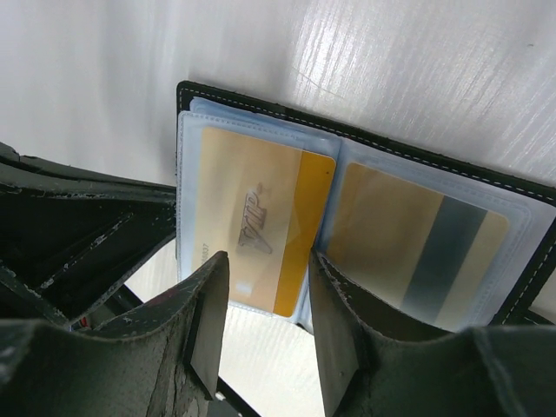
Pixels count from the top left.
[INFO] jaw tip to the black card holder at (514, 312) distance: 0.09 m
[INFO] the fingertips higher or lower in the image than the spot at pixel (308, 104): lower
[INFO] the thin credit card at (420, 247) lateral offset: 0.05 m right
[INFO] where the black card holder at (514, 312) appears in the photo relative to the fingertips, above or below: below
